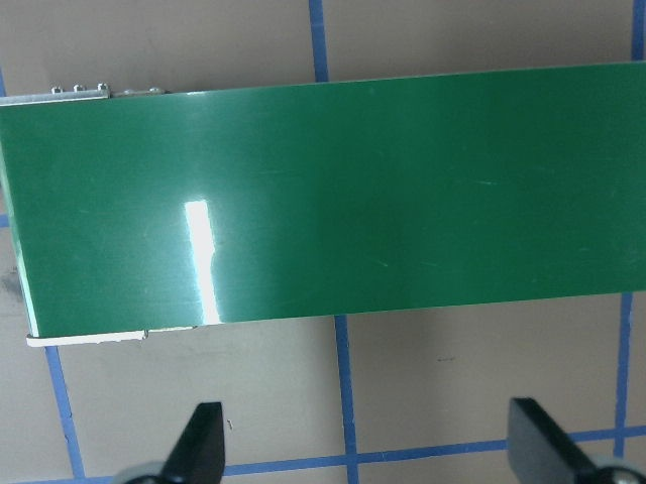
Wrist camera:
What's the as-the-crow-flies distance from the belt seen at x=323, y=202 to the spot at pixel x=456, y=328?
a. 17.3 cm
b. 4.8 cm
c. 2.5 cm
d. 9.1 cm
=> a.
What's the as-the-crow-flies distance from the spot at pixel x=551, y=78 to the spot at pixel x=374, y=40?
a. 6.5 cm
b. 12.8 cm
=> b.
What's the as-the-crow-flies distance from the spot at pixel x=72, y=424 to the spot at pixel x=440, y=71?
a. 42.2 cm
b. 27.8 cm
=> a.
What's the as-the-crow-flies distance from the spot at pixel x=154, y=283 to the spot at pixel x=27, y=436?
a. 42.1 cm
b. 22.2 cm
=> b.
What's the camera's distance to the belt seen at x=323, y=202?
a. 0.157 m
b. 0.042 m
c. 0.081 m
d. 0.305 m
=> d.
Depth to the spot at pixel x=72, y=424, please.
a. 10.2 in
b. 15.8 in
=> b.
